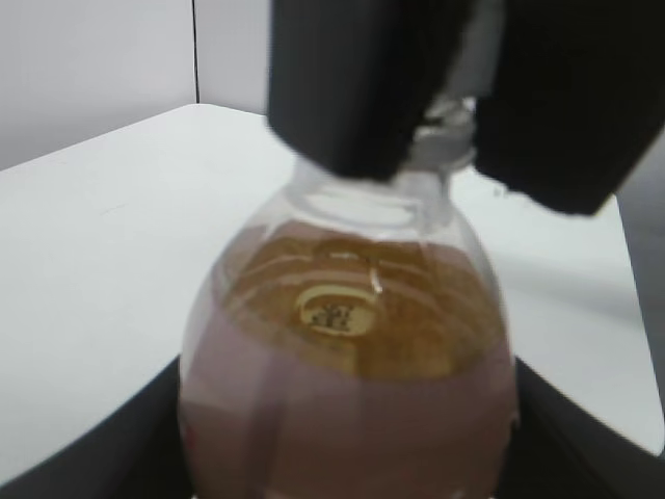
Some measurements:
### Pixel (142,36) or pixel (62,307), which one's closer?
Pixel (62,307).

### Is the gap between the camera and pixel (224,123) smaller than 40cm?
Nope.

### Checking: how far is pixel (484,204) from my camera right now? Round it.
50cm.

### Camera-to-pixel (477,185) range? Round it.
53cm.

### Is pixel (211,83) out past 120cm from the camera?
Nope.

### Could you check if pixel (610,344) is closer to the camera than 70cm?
Yep.

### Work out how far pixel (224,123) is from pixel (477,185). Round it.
32cm.

